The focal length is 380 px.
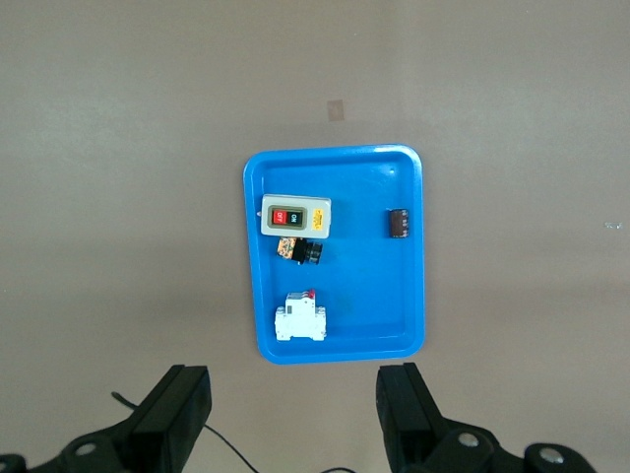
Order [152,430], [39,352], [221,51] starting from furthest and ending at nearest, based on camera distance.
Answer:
1. [39,352]
2. [221,51]
3. [152,430]

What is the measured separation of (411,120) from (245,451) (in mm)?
622

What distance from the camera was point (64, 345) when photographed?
0.633 metres

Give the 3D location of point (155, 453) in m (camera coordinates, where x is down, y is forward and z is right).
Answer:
(0.067, 0.120, -0.052)

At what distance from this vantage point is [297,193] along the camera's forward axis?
59.3cm

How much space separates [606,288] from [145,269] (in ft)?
2.475

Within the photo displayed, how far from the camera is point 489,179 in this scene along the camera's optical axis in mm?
592

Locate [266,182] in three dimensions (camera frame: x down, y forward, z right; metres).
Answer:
(-0.089, 0.589, -0.080)

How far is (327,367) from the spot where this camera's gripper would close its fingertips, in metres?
0.501

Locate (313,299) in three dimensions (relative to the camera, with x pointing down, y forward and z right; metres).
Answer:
(0.090, 0.590, -0.007)

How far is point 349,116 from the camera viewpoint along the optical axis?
22.64 inches

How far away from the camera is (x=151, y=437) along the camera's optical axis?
12.0 centimetres

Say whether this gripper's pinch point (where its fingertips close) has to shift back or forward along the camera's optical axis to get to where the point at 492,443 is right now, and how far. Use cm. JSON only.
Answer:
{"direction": "back", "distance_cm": 5.8}

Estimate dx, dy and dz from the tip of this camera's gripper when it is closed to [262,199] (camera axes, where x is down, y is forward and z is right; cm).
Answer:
(-12.1, 38.1, -6.9)

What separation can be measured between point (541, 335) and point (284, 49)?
616 mm

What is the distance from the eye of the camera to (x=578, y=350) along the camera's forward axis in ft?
2.098

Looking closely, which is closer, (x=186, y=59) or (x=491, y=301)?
(x=186, y=59)

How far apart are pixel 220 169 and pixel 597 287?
63.8 cm

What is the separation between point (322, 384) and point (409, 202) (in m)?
0.337

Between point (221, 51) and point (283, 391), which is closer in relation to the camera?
point (221, 51)

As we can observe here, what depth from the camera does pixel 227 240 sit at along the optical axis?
60.6 cm

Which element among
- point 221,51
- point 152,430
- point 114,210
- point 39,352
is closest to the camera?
point 152,430

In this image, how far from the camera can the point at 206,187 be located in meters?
0.592

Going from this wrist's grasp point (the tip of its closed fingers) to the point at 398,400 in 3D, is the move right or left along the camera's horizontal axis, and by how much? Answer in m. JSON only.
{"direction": "right", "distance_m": 0.037}

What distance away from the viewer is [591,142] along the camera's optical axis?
583 mm

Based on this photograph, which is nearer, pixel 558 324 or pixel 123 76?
pixel 123 76

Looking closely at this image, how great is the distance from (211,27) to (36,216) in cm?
40.0
